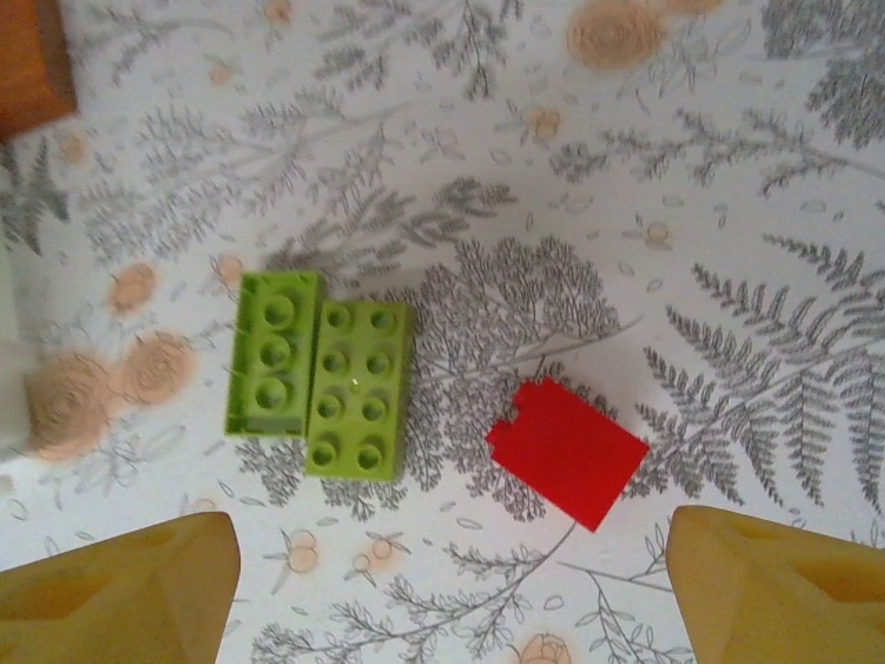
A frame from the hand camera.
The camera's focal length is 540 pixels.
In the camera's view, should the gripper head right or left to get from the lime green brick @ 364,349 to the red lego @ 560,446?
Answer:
Right
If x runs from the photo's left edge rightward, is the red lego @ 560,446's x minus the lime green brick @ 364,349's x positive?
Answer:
Yes
